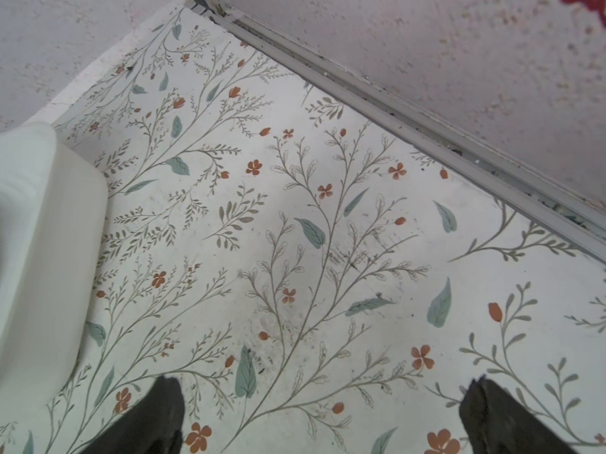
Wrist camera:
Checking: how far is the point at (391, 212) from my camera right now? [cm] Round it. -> 22 cm
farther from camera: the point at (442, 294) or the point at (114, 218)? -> the point at (114, 218)
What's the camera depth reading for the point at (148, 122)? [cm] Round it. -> 37 cm
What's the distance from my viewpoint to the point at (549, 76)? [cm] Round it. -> 18 cm
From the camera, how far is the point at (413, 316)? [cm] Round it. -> 19 cm
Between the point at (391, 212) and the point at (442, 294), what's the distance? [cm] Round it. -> 7 cm
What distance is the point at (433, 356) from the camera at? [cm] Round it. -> 18 cm
